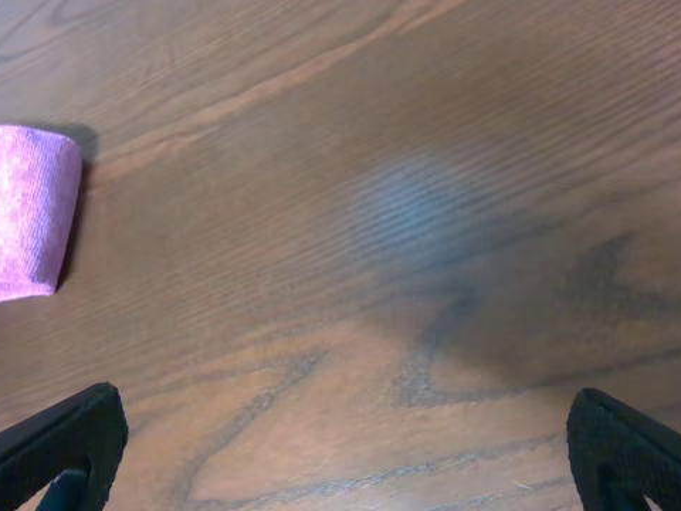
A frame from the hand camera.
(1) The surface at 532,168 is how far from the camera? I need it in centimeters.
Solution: 23.7 cm
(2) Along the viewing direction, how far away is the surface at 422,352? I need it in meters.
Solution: 0.224 m
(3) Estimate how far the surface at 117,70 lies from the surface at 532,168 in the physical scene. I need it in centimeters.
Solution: 34.8 cm
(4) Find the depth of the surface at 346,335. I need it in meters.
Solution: 0.240 m
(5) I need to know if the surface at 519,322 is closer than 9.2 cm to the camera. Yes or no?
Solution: no
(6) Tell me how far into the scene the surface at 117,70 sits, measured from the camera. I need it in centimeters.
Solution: 39.1 cm
